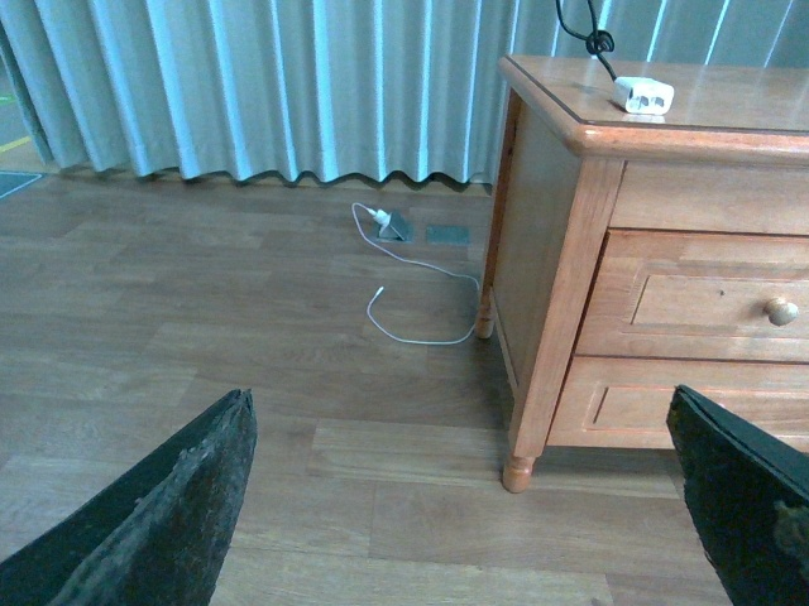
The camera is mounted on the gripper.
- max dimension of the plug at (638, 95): 2 inches.
